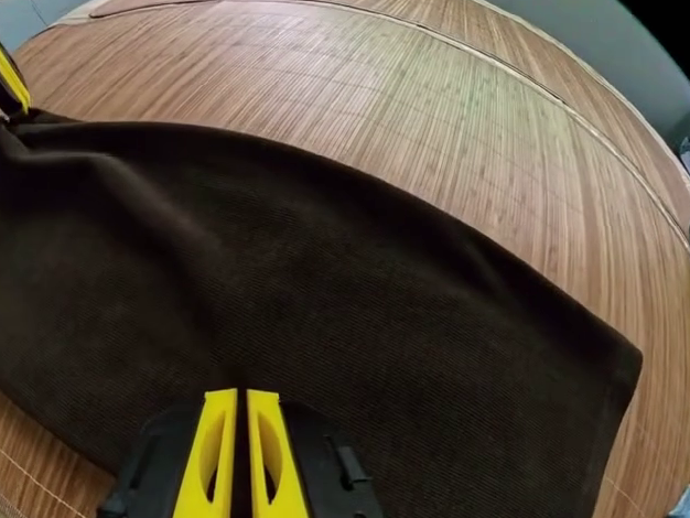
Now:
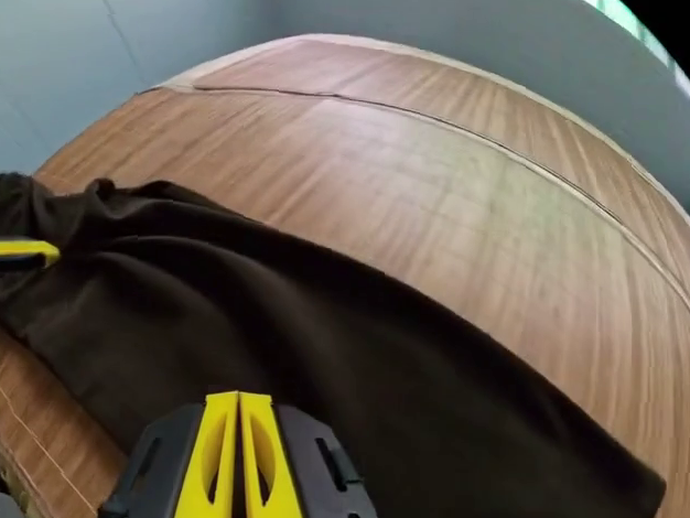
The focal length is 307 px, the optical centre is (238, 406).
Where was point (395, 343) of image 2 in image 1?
[275, 203]
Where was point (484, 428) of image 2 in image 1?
[396, 285]
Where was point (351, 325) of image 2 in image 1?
[223, 193]
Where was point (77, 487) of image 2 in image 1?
out of view
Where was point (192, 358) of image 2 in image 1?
[62, 264]
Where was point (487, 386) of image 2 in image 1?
[396, 238]
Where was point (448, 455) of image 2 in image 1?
[350, 318]
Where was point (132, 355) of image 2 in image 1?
[11, 278]
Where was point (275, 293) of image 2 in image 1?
[141, 180]
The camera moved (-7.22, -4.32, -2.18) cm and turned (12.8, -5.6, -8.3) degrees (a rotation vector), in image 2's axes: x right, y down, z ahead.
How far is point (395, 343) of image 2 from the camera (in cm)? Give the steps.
Same point in image 1: (275, 203)
Lens distortion: too large to triangulate
Estimated depth: about 25.2 cm
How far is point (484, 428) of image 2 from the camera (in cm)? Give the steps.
Same point in image 1: (396, 285)
Lens distortion: too large to triangulate
Estimated depth: about 21.5 cm
